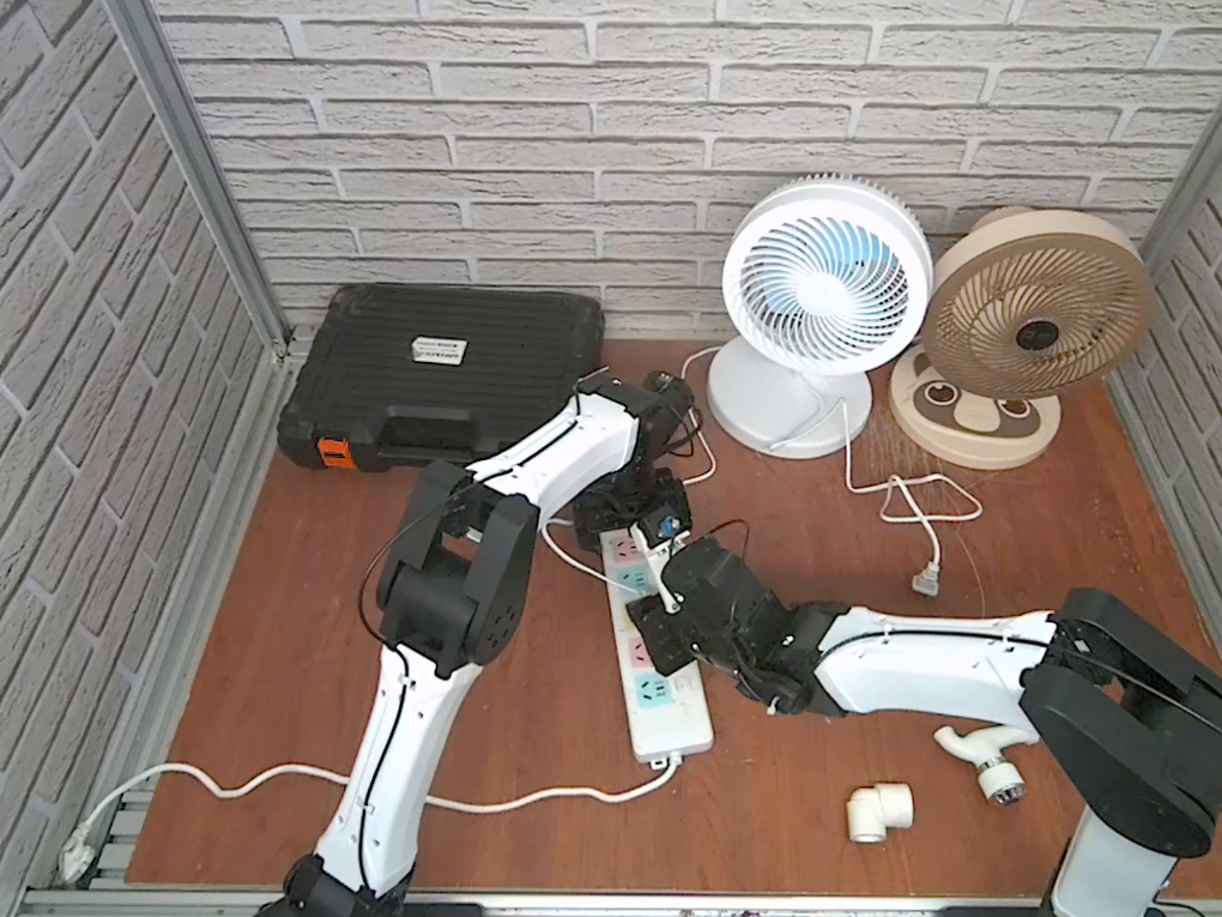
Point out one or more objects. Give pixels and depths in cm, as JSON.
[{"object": "beige bear desk fan", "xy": [1030, 308], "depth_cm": 91.8}, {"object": "white desk fan", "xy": [828, 278], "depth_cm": 90.4}, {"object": "white pvc elbow fitting", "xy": [873, 810], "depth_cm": 80.8}, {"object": "black plastic tool case", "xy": [392, 378], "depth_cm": 109.9}]
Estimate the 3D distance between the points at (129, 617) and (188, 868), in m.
0.27
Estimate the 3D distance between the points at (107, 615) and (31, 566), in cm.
13.4
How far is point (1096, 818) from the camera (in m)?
0.51
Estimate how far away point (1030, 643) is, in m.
0.52
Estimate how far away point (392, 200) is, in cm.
109.9
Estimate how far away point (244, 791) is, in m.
0.82
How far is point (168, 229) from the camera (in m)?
0.99
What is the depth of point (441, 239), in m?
1.15
